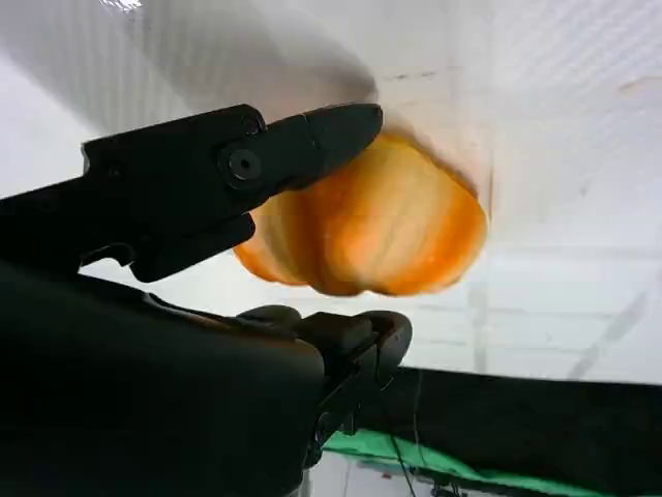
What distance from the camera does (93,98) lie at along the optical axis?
0.152m

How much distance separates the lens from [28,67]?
0.475 ft

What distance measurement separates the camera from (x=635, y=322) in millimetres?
257

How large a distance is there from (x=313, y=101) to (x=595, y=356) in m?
0.329

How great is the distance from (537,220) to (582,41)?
0.285 ft

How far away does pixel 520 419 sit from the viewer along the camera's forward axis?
72.3 centimetres

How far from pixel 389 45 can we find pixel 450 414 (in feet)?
2.453

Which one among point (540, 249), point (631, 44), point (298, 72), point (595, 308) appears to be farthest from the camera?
point (595, 308)

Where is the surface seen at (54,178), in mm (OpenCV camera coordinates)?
(-145, -39, 211)

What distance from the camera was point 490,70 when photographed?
0.113 metres

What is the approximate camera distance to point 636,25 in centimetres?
9.5

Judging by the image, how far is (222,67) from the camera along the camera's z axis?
5.06 inches

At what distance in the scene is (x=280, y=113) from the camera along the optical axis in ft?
0.464

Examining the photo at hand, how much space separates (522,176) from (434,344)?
0.260m

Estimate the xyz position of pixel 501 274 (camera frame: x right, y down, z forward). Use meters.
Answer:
(0.095, 0.013, 0.227)

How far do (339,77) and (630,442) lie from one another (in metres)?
0.808

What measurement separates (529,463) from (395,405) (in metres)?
0.248

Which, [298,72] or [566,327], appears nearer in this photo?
[298,72]

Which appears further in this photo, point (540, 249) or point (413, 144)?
point (540, 249)

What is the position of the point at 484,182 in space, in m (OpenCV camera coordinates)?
(0.059, -0.027, 0.156)

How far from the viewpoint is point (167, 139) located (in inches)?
2.85

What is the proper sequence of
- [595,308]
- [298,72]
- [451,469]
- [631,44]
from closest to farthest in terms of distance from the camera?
1. [631,44]
2. [298,72]
3. [595,308]
4. [451,469]

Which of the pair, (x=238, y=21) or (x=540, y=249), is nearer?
(x=238, y=21)
